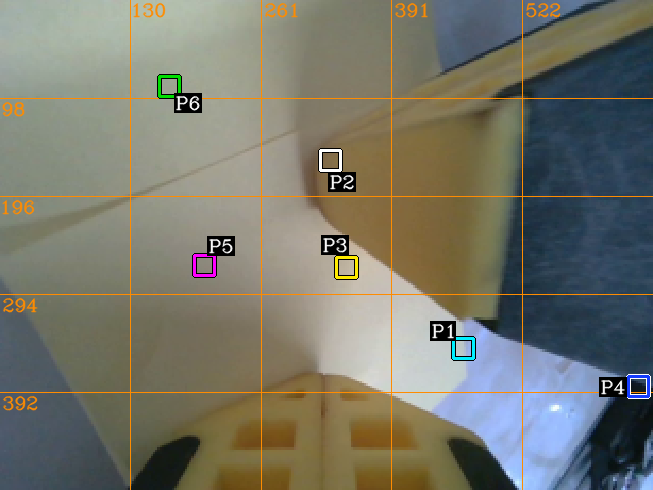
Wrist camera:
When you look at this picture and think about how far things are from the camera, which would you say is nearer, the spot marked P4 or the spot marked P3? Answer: the spot marked P3
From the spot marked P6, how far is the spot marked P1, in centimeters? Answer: 11.6 cm
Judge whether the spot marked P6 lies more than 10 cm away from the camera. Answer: nope
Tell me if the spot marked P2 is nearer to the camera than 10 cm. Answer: yep
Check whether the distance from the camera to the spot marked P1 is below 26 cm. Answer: yep
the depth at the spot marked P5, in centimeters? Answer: 7.5 cm
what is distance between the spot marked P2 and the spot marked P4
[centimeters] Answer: 28.9 cm
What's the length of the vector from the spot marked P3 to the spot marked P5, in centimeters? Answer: 3.5 cm
